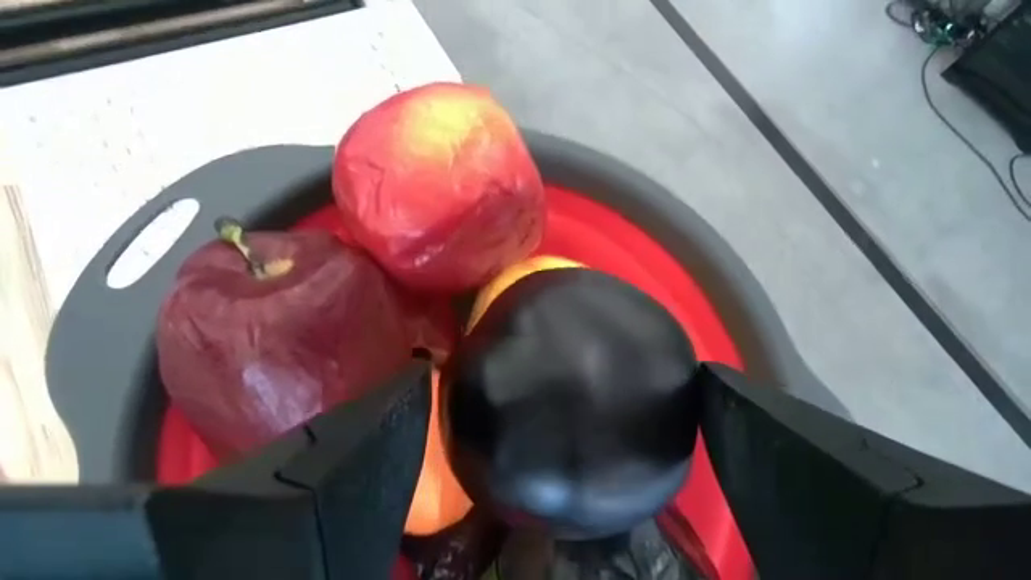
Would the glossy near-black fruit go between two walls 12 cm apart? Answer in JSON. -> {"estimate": true}
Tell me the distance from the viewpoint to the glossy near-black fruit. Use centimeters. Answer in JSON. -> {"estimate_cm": 10}
